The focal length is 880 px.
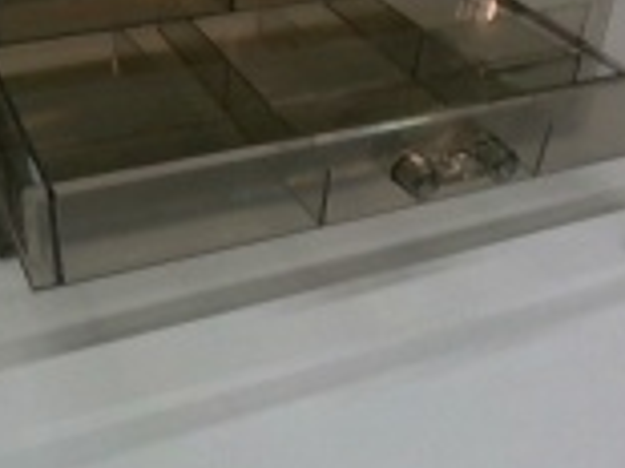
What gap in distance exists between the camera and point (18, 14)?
0.232 m

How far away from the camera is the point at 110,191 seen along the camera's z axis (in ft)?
0.672

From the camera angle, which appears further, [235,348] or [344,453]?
[235,348]

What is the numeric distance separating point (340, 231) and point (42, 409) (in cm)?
12.2

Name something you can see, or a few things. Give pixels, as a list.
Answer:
- open drawer [377,123]

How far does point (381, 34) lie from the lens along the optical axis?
0.298 meters

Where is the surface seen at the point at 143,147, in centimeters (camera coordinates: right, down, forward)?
(-5.5, -2.8, 27.7)

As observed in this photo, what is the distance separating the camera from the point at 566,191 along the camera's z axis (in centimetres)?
33.5

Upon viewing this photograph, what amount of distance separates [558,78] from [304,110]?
0.341 feet

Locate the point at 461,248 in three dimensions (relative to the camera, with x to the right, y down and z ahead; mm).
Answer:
(48, 5, 300)

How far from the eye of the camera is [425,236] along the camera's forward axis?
0.304 metres

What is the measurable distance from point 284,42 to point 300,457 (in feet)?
0.431

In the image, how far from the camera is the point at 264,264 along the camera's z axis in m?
0.284

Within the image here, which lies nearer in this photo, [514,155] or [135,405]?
[135,405]

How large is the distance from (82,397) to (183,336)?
0.118 ft

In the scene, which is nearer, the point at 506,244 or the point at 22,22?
the point at 22,22

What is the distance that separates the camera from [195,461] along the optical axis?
21.6cm

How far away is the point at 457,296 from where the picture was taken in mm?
279
